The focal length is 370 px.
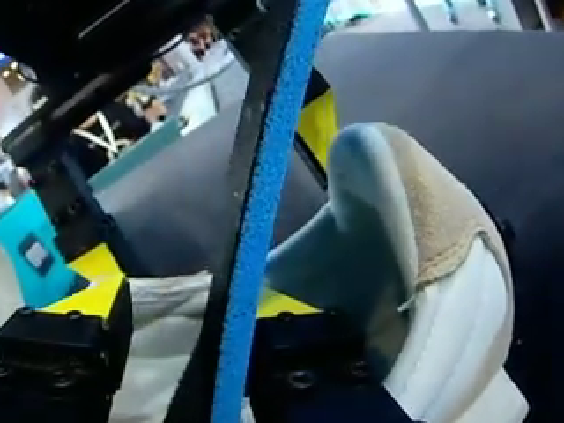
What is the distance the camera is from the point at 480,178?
0.225m

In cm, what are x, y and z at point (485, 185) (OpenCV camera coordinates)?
(13.4, -0.9, 21.7)

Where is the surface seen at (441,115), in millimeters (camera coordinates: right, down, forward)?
(149, -77, 311)

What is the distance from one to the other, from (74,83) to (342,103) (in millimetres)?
391

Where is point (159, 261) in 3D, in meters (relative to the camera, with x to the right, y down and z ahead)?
(-0.133, 0.059, 0.400)

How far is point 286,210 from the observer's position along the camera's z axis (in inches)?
13.56

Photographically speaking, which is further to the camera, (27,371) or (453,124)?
(453,124)

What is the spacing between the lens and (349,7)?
12.069 ft

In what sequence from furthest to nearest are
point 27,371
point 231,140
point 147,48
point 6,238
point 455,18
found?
point 455,18 > point 231,140 > point 6,238 > point 147,48 > point 27,371

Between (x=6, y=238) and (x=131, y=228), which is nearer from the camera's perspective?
(x=6, y=238)

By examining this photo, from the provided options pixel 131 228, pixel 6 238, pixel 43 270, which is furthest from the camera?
pixel 131 228

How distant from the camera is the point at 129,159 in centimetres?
101.9

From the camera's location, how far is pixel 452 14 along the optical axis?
8.339 ft

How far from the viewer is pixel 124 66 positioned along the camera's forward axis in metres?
0.133

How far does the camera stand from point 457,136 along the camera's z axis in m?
0.274

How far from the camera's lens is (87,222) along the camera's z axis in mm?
135

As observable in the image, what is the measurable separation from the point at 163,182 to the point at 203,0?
583mm

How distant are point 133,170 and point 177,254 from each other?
0.723 metres

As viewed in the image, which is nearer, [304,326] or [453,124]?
[304,326]

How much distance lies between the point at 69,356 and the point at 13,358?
0.048 feet

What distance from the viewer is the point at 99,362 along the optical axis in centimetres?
7.2

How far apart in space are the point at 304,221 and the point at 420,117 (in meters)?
0.148

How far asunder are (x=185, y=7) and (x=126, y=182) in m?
0.818
